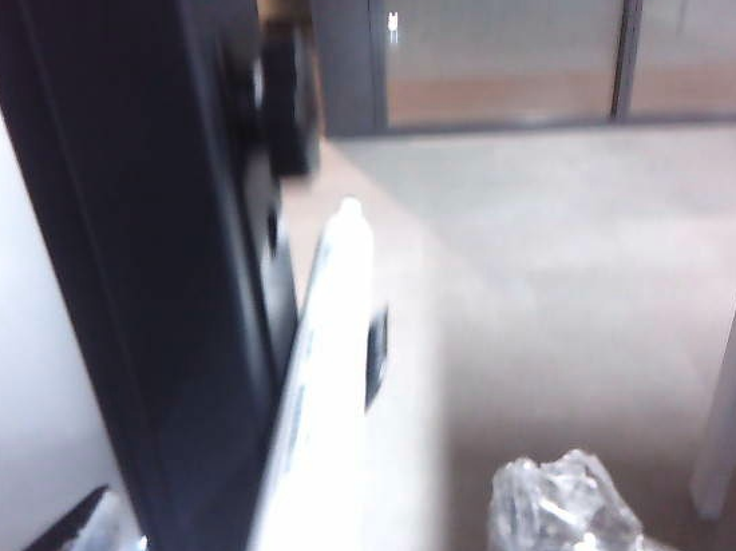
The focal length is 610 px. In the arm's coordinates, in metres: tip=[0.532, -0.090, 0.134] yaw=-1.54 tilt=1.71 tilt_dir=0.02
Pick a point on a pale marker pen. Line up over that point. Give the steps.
Pale marker pen: pixel (321, 365)
Where the gripper would land: (305, 491)
Offset right in the image ≈ 0.002 m
Offset up in the image ≈ 0.020 m
Image right, in the arm's axes = (cos(yaw), sin(yaw)) = (cos(-1.54), sin(-1.54)) = (0.031, -1.000)
Image up, in the arm's axes = (-sin(yaw), cos(yaw)) = (1.000, 0.031)
Move = offset right × image right + offset up × image up = 0.002 × (0.031, -1.000) + 0.020 × (1.000, 0.031) = (0.020, -0.001) m
New position = tip + move = (0.532, -0.090) + (0.020, -0.001) = (0.552, -0.091) m
Length of the move = √(0.020² + (-0.001)²) = 0.02002 m
Lined up before moving (within 0.02 m)? 0.02002 ≥ 0.02, so no
